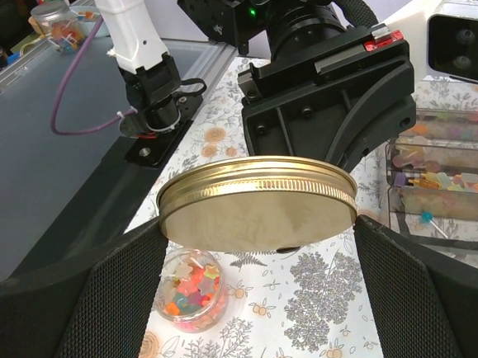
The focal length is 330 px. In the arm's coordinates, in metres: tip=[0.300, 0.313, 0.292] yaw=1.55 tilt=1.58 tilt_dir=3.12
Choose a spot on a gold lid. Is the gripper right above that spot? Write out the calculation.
Gold lid: at (256, 203)
Spot straight below the gripper: (278, 356)
Error right in the image ≈ 0.001 m
Error up in the image ≈ -0.017 m (as if seen from straight overhead; perspective puts the point's pixel above the landing spot)
Image right, in the arm's axes = (cos(yaw), sin(yaw)) = (cos(1.55), sin(1.55)) = (0.021, 1.000)
Image up, in the arm's axes = (-sin(yaw), cos(yaw)) = (-1.000, 0.021)
Move = error right · image right + error up · image up = 0.001 · (0.021, 1.000) + (-0.017) · (-1.000, 0.021) = (0.017, 0.001) m
Goal = tip + move = (0.300, 0.313) + (0.017, 0.001) = (0.317, 0.314) m
Length of the move = √(0.017² + 0.001²) = 0.017 m
Lined up (within 0.02 m)? 0.017 < 0.02, so yes
